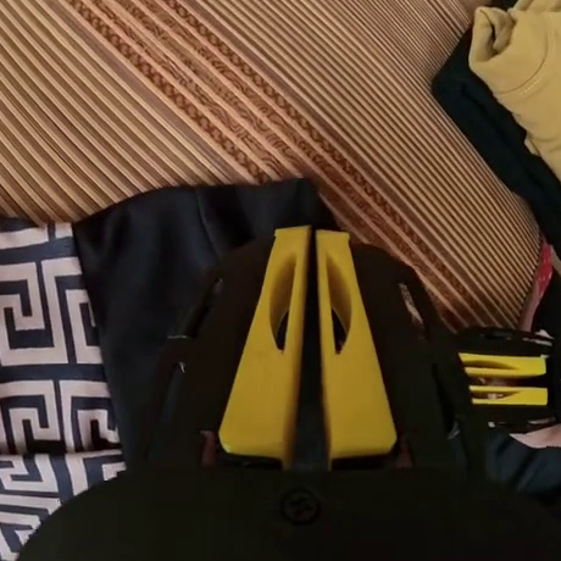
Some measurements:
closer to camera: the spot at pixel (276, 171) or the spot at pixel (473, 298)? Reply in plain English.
The spot at pixel (276, 171) is the nearer one.
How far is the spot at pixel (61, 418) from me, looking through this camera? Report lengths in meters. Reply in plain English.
The depth is 0.175 meters.
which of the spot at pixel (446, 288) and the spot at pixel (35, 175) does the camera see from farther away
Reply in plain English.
The farther one is the spot at pixel (446, 288).
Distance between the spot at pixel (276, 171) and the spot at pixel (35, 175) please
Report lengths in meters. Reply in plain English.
approx 0.154 meters
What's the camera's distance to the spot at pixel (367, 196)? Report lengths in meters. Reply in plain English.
It's roughly 0.244 meters from the lens.
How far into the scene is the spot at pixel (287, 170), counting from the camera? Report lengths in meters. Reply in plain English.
Close to 0.224 meters.
